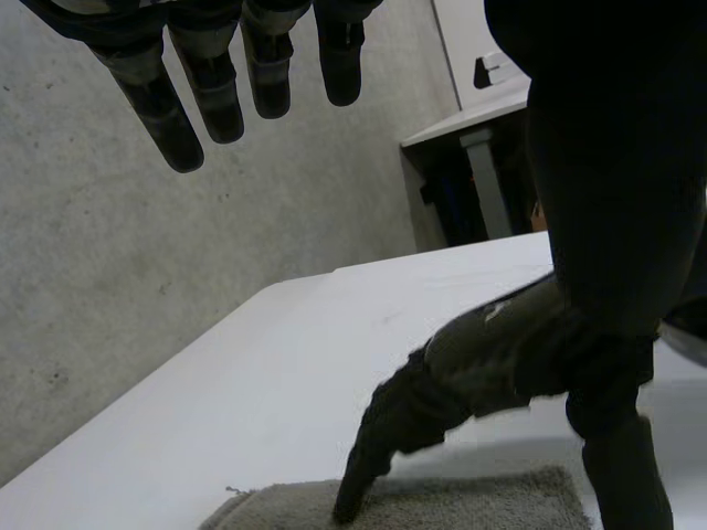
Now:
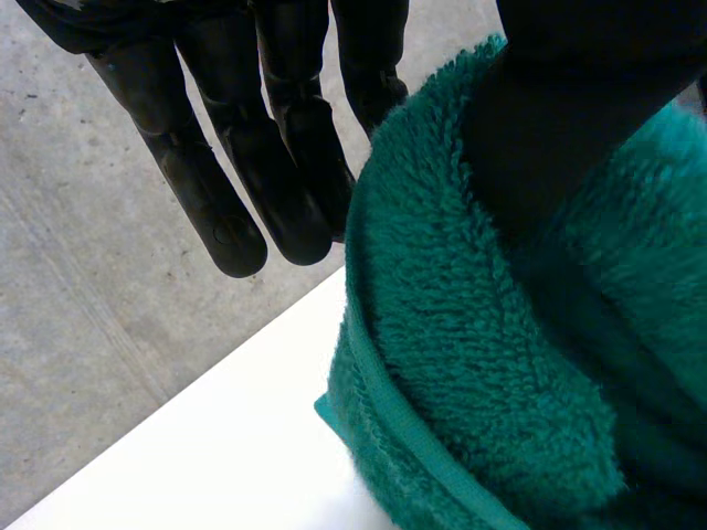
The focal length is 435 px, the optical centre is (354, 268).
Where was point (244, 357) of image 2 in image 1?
[28, 487]
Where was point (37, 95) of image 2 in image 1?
out of view
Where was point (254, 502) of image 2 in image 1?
out of view
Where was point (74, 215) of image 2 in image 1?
out of view
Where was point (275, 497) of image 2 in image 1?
out of view
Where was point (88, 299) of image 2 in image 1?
out of view
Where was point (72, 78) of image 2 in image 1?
out of view
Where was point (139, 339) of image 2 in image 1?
out of view
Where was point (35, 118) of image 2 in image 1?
out of view
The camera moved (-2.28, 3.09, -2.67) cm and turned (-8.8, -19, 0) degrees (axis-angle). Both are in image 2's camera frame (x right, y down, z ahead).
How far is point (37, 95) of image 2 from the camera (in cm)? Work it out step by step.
Match in image 1: out of view, so can't triangulate
Estimated depth ≈ 53.4 cm
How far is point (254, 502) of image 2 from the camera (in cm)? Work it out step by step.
Match in image 1: out of view, so can't triangulate
Estimated depth ≈ 33.4 cm
